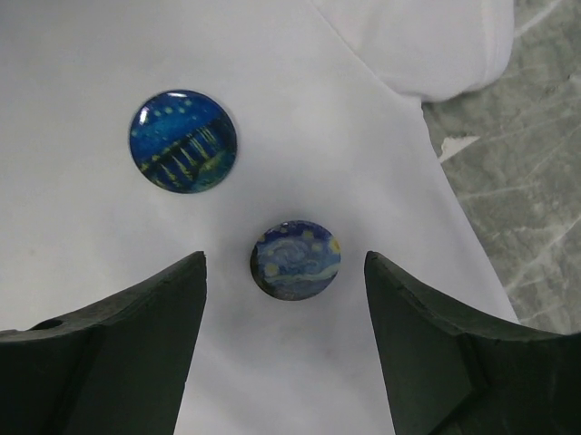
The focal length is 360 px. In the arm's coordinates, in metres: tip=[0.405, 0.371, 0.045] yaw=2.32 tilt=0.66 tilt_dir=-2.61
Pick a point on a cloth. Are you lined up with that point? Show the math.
Cloth: pixel (321, 82)
Going straight down, the gripper lands at: (279, 245)
Error right in the image ~ 0.019 m
Error up in the image ~ 0.074 m
Image right, in the arm's axes = (cos(yaw), sin(yaw)) = (cos(2.32), sin(2.32)) = (-0.681, 0.732)
Image up, in the arm's axes = (-sin(yaw), cos(yaw)) = (-0.732, -0.681)
Move = error right * image right + error up * image up = 0.019 * (-0.681, 0.732) + 0.074 * (-0.732, -0.681) = (-0.067, -0.036) m
Target = tip + move = (0.405, 0.371) + (-0.067, -0.036) = (0.338, 0.335) m
Distance to move = sqrt((-0.067)**2 + (-0.036)**2) = 0.076 m
Lined up (within 0.02 m)? 0.076 >= 0.02, so no
